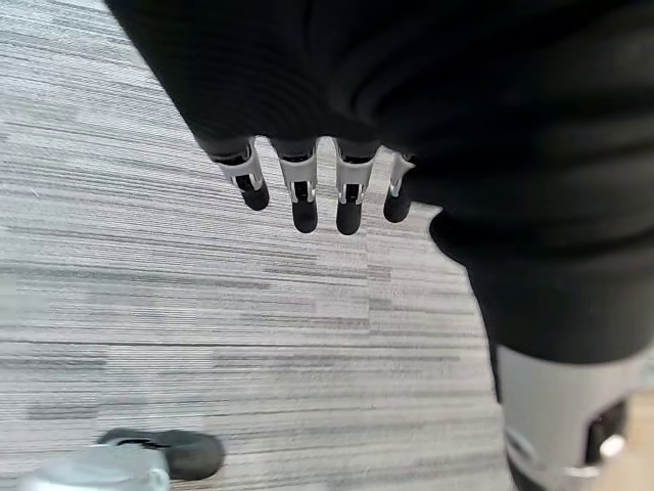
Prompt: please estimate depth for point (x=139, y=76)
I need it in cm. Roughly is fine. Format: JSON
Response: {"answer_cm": 61}

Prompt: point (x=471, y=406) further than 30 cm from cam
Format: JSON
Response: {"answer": true}

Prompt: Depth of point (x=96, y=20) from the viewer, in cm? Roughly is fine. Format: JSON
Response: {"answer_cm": 61}

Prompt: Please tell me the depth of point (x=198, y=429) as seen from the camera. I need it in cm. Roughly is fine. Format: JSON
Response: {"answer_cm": 52}

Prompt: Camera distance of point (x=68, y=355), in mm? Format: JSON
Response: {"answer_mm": 491}

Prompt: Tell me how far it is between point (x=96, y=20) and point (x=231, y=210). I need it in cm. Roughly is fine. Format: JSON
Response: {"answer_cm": 46}

